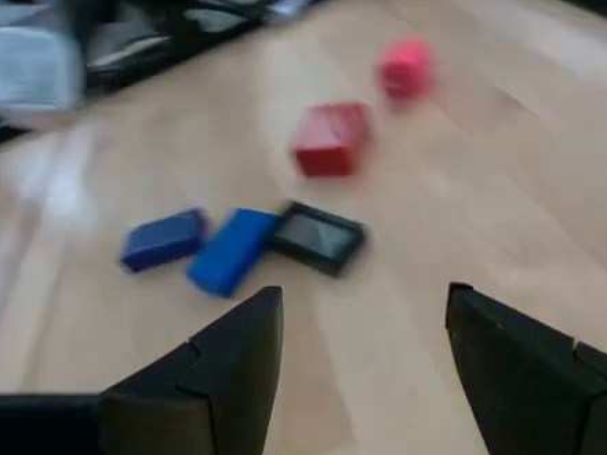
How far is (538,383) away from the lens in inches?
2.61

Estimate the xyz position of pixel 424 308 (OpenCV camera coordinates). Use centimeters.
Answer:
(6.3, 4.2, 22.9)

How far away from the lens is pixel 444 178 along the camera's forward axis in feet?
0.948

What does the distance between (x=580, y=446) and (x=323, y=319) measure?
192 mm

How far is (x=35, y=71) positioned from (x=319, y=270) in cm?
17.3

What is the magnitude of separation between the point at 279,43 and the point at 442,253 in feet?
1.315

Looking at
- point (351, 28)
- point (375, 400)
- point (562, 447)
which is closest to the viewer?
point (562, 447)

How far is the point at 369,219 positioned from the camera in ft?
0.942

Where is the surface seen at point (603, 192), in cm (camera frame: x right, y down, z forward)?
(16.6, -1.9, 23.9)

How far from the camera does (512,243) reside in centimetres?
23.7

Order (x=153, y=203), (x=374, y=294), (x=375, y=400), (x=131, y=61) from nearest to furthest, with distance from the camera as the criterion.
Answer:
(x=375, y=400) → (x=374, y=294) → (x=153, y=203) → (x=131, y=61)

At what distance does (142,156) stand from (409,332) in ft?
1.134

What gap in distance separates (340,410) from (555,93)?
0.265m

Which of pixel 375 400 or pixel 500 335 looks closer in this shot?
pixel 500 335

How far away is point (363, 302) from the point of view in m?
0.244

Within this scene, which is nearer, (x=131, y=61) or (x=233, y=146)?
(x=233, y=146)

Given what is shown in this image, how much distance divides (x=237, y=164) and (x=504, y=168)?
0.216m

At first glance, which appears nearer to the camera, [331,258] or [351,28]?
[331,258]

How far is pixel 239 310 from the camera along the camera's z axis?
89 millimetres

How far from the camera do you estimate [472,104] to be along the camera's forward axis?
13.18 inches

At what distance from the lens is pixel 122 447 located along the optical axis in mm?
38

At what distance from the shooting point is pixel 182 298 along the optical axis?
0.973 feet

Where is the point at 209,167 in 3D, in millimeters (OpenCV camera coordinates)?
(-84, -54, 402)
